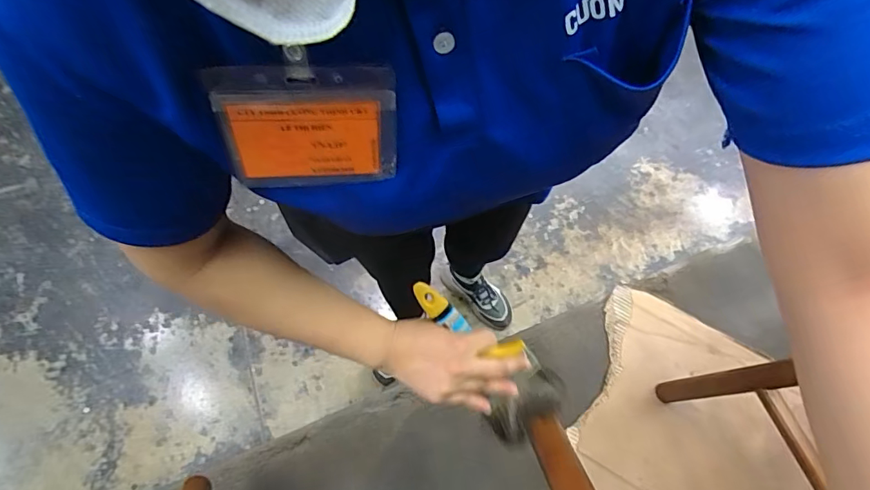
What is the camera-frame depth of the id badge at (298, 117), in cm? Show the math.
Edges: (201, 83), (396, 83)
Actual size across the line of sight ≈ 11.5 cm
Size in pixels = 396 - 201 = 195 px
Focal length ≈ 470 px
Depth = focal length * actual size / size in pixels = 470 * 11.5 / 195 = 27.7 cm
